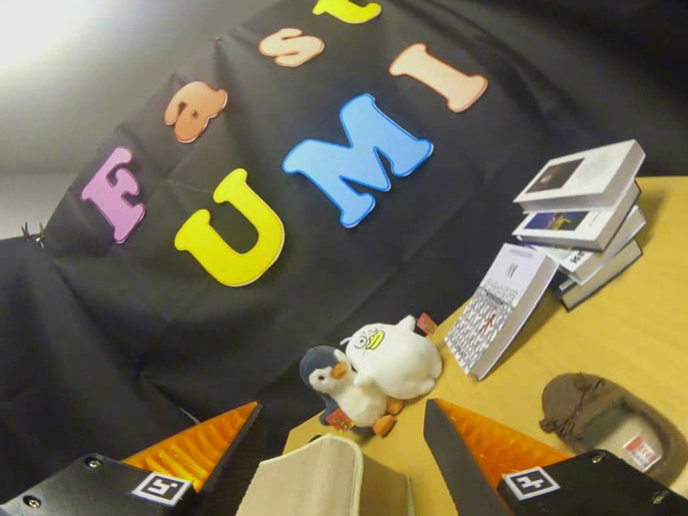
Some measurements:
The spot at pixel (137, 172) and the spot at pixel (506, 259): which one is nearer to the camera?
Options: the spot at pixel (137, 172) | the spot at pixel (506, 259)
Answer: the spot at pixel (506, 259)
In three-dimensional space, how far apart are the spot at pixel (179, 384) and the spot at pixel (137, 172)?
Options: 860 mm | 557 mm
Answer: 860 mm
What's the depth of the spot at pixel (344, 333) in this frame?
Options: 923 mm | 1955 mm
Answer: 923 mm
From this vantage point, how far off is the spot at pixel (456, 262)?
Options: 884 mm | 597 mm
Answer: 884 mm
How far into the scene is the spot at pixel (241, 65), counting from the camera?
Options: 887 mm | 1641 mm
Answer: 887 mm
The spot at pixel (241, 65) to the spot at pixel (174, 403), how far?
Options: 1355 mm | 2265 mm
Answer: 1355 mm
Please report the distance between the lens and the spot at pixel (174, 403).
Options: 572 mm | 928 mm
Answer: 928 mm
